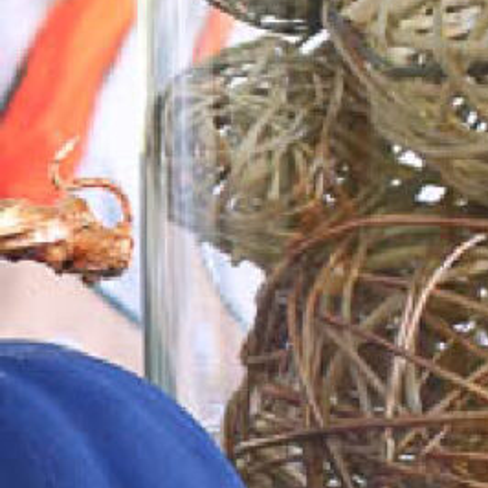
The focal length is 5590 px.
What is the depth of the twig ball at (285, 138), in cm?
124.2
